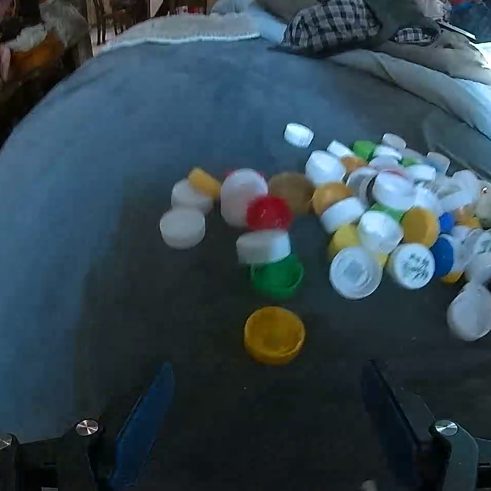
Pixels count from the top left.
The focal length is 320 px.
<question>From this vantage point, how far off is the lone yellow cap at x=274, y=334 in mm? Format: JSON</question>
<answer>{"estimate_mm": 159}</answer>
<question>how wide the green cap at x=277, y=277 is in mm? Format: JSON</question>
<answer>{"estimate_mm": 30}</answer>
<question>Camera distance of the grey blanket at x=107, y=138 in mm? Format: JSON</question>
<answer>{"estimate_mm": 277}</answer>
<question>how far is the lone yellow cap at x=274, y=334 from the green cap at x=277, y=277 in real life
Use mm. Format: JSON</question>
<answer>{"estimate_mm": 36}</answer>
